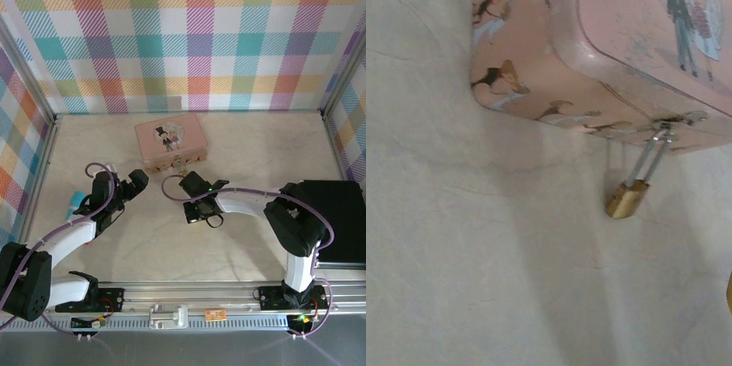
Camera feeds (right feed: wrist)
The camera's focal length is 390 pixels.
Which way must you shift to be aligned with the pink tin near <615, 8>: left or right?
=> Right.
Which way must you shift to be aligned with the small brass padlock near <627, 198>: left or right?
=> Right.
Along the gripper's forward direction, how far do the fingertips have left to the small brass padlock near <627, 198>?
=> 15.4 cm.
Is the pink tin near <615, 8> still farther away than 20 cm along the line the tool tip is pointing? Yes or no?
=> No.
